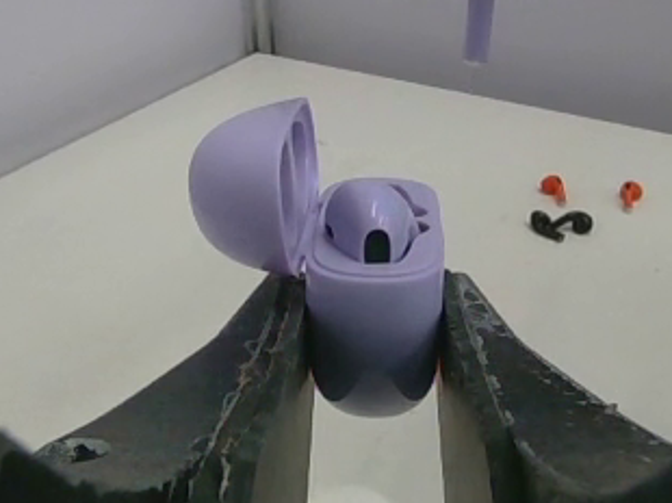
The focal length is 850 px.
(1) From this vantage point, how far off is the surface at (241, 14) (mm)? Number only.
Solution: 973
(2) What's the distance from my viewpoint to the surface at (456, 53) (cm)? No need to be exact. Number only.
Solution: 88
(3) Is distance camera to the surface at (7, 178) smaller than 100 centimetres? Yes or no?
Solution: yes
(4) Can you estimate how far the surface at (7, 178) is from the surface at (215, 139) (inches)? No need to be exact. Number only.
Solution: 26
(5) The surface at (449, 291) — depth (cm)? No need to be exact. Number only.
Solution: 13
